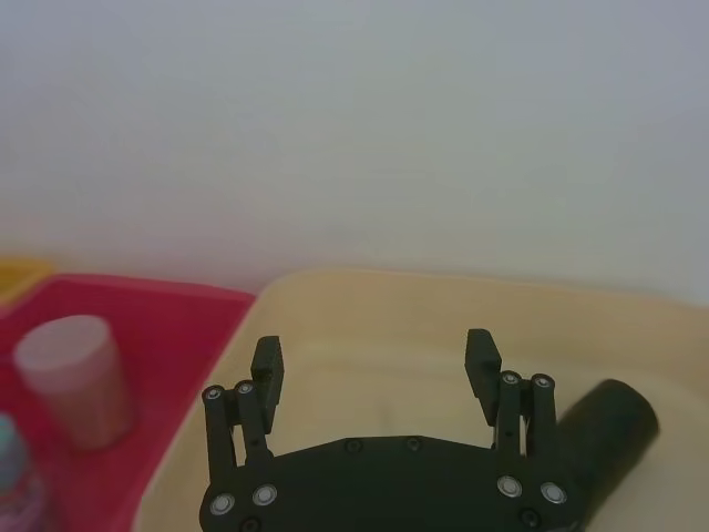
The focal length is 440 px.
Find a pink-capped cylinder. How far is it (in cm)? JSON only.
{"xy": [68, 360], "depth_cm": 24.8}
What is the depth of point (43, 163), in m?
0.36
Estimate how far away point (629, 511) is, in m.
0.26
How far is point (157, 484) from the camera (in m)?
0.19
